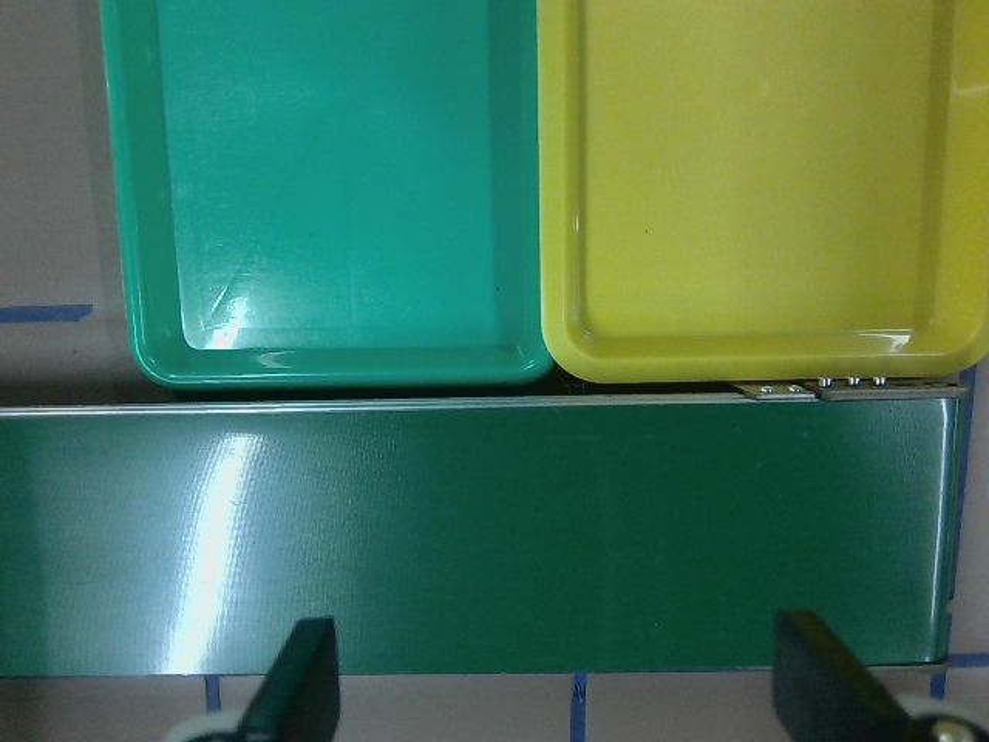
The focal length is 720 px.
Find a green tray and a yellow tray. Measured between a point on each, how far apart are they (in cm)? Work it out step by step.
Green tray: at (325, 161), depth ~ 42.4 cm
Yellow tray: at (764, 166), depth ~ 42.1 cm
Difference in the image plane ~ 25.8 cm
Depth difference = 42.4 - 42.1 = 0.3 cm
Total distance = sqrt(difference in the image plane**2 + depth difference**2) = sqrt(25.8**2 + 0.3**2) = 25.8 cm
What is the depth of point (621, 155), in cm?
42.1
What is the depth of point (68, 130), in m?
0.425
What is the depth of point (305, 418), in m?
0.379
